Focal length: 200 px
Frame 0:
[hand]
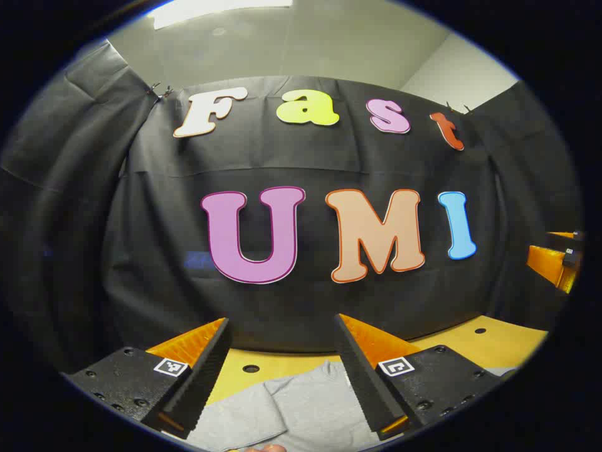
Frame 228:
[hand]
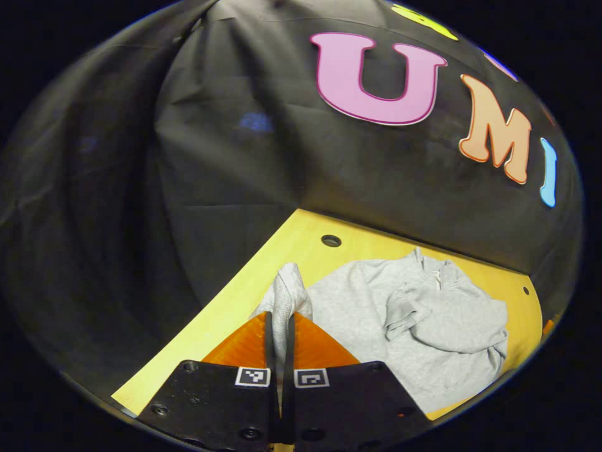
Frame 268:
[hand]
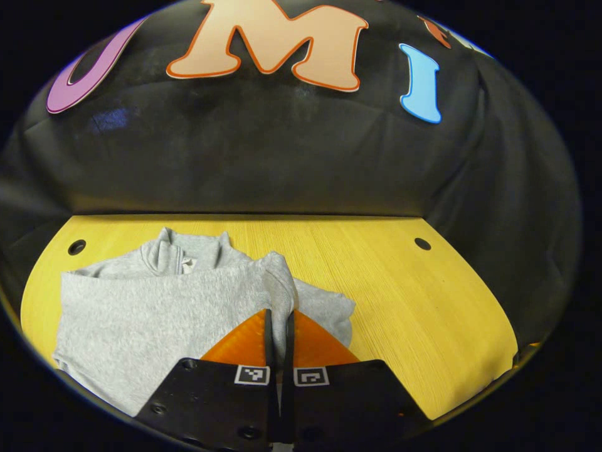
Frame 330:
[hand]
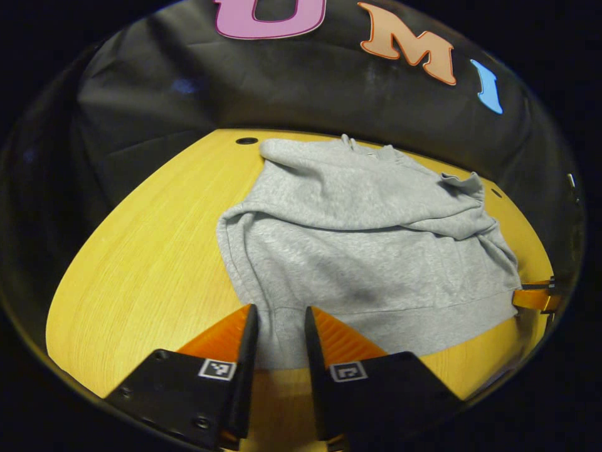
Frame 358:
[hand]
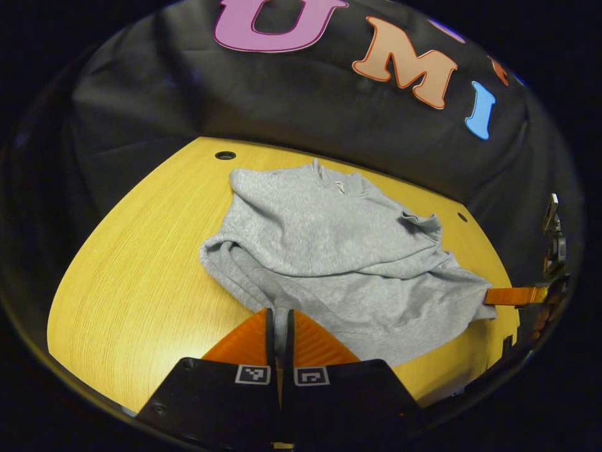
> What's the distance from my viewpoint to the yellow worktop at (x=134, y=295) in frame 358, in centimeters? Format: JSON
{"estimate_cm": 16.8}
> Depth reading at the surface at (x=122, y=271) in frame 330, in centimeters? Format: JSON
{"estimate_cm": 14.6}
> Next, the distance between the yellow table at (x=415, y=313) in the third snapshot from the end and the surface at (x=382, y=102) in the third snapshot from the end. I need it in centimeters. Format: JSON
{"estimate_cm": 44.0}
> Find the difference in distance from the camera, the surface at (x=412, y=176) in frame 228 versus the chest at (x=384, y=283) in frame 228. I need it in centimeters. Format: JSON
{"estimate_cm": 9.7}
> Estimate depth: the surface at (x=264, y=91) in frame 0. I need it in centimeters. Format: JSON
{"estimate_cm": 67.2}
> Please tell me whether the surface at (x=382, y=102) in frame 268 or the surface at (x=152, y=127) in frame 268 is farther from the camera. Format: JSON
{"estimate": "surface at (x=382, y=102) in frame 268"}
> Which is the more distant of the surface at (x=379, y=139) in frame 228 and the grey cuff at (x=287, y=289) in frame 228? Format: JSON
{"estimate": "surface at (x=379, y=139) in frame 228"}
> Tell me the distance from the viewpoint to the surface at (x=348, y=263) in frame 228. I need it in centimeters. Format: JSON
{"estimate_cm": 40.1}
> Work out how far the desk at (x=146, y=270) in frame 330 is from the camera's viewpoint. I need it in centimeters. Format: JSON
{"estimate_cm": 15.5}
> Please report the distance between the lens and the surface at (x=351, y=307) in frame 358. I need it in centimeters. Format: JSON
{"estimate_cm": 22.4}
